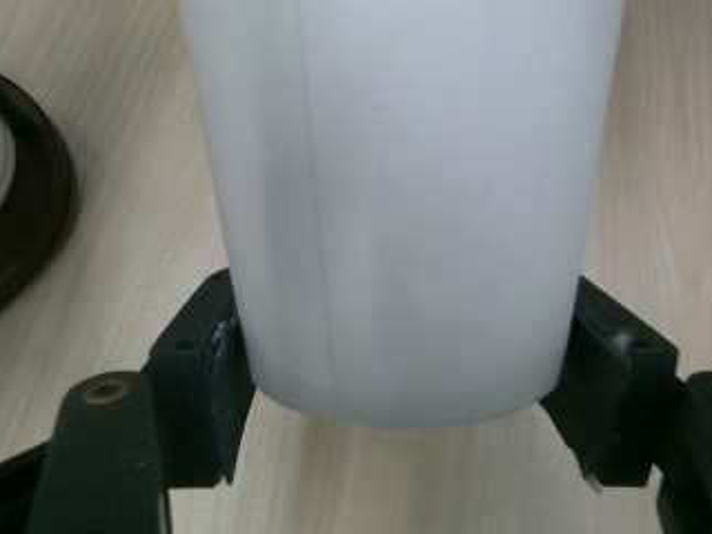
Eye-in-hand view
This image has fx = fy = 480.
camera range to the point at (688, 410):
0.062 meters.
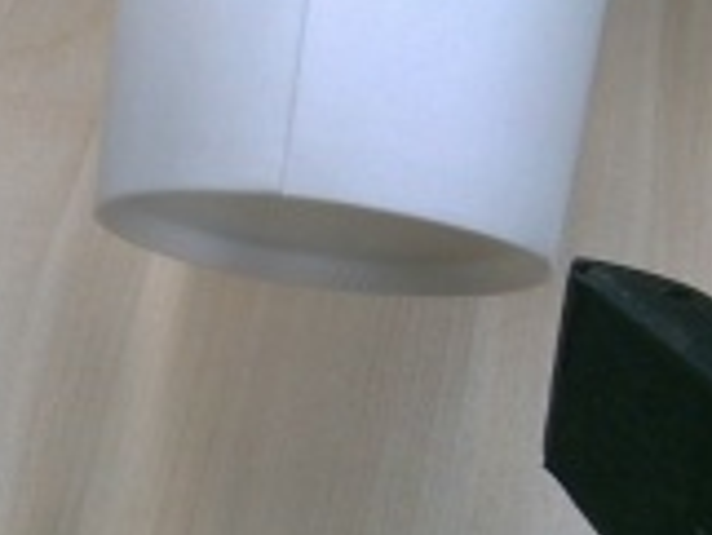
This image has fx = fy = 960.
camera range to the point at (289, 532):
0.178 meters.
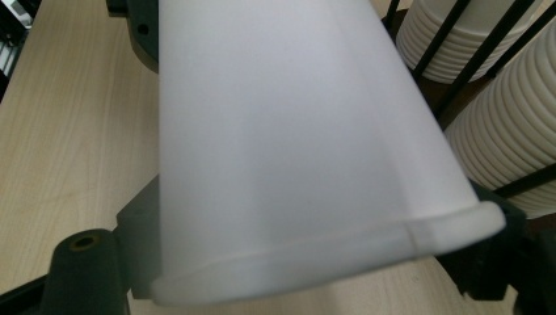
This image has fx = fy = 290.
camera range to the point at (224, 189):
0.062 meters.
